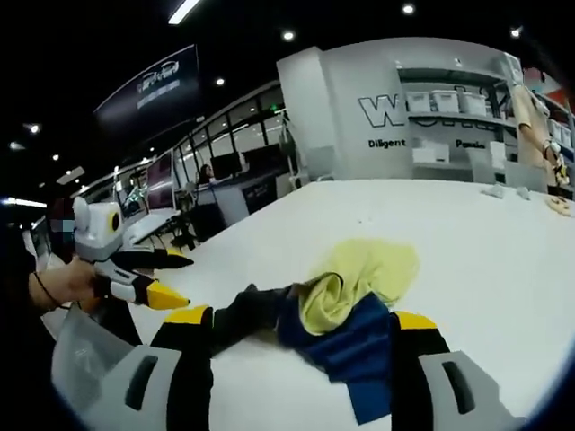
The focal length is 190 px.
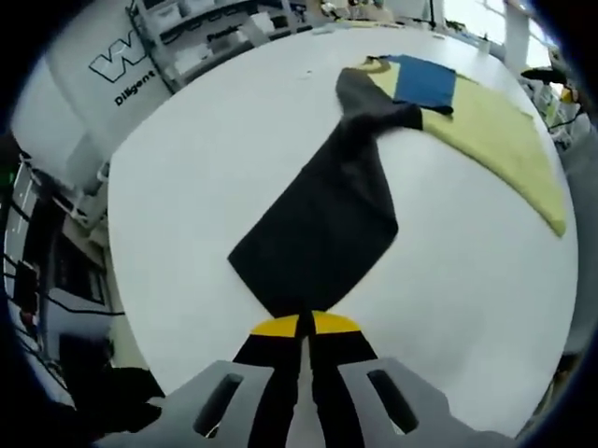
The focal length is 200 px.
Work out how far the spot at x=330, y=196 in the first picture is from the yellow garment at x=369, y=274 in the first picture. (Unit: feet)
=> 2.0
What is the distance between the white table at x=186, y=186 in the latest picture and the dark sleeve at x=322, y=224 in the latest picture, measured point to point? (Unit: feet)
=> 0.6
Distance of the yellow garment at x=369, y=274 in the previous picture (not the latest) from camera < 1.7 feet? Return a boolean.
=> True
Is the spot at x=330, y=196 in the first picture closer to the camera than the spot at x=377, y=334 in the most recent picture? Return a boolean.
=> False
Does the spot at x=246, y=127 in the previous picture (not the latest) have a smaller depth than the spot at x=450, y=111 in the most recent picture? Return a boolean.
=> False
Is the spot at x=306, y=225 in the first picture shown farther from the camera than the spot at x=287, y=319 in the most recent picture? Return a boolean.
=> True
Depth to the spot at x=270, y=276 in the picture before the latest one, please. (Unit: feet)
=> 1.3
